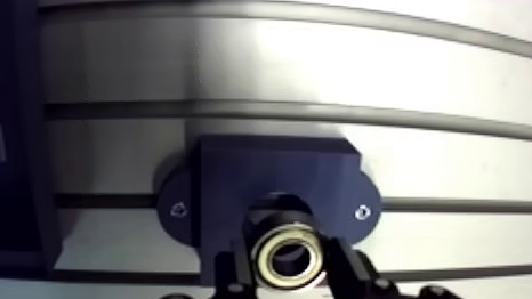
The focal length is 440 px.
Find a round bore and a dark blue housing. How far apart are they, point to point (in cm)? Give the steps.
Round bore: at (277, 208), depth ~ 18.9 cm
Dark blue housing: at (223, 177), depth ~ 19.9 cm
Difference in the image plane ~ 2.7 cm
Depth difference = 19.9 - 18.9 = 1.0 cm
Straight-line distance = sqrt(difference in the image plane**2 + depth difference**2) = sqrt(2.7**2 + 1.0**2) = 2.9 cm
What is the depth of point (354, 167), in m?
0.20
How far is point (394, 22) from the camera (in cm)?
19.2
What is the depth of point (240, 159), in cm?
19.5
